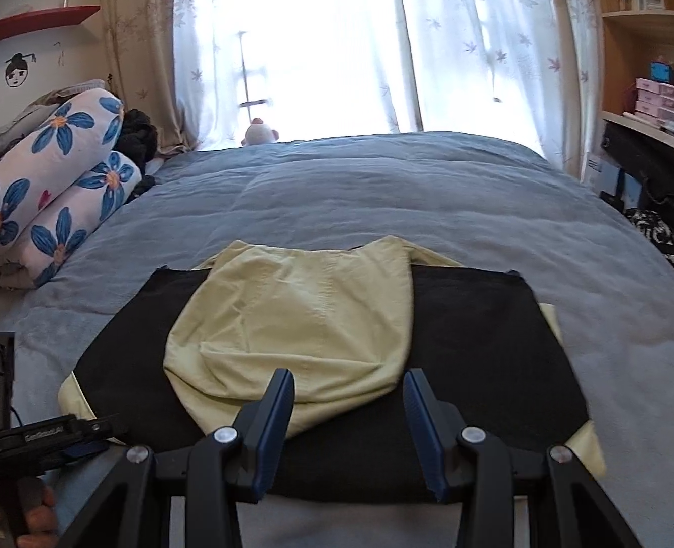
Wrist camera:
greater camera distance (the surface at column 489, row 281, the surface at column 188, row 93):
the surface at column 188, row 93
nearer to lens (the surface at column 166, row 387 / the surface at column 319, row 475):
the surface at column 319, row 475
sensor-to-surface at column 362, row 90 distance:
113.9 centimetres
farther from camera (the surface at column 222, row 520 vs the surface at column 322, row 43):
the surface at column 322, row 43
measured distance the surface at column 188, row 93 to the surface at column 222, row 520:
160.8 centimetres
